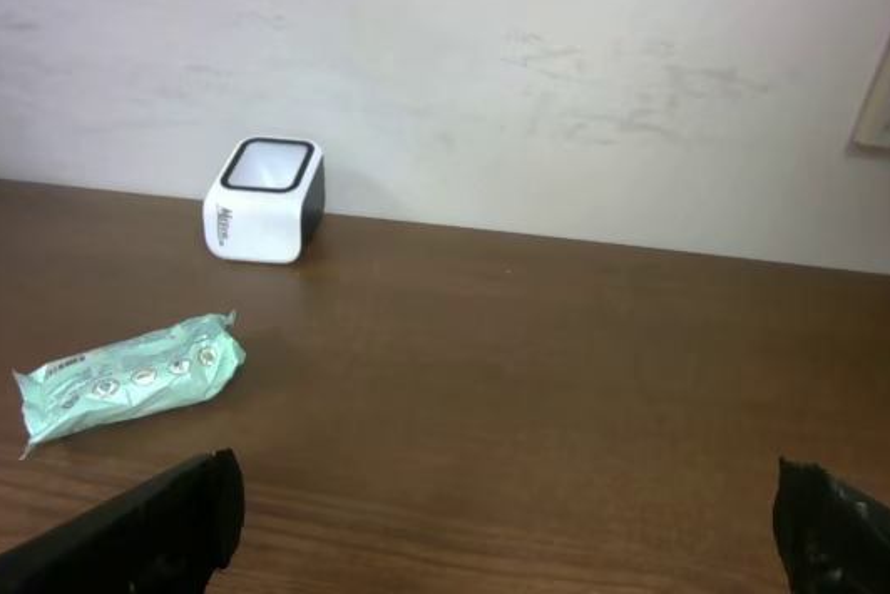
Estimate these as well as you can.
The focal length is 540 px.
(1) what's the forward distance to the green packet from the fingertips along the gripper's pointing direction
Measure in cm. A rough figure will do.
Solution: 20
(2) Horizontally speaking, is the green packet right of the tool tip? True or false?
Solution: False.
